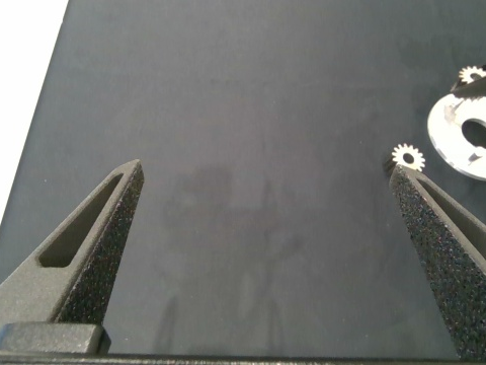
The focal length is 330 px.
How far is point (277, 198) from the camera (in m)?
0.401
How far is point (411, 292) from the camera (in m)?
0.367
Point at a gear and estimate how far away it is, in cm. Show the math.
Position in the image: (407, 156)
Endpoints: (392, 151), (424, 160)
Span in the image = √((424 − 392)² + (160 − 151)²) = 33 px
Physical span ≈ 4.2 cm
Distance = focal length × physical span ÷ span in the image = 330 × 4.2 ÷ 33 = 42.0 cm
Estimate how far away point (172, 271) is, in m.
0.356
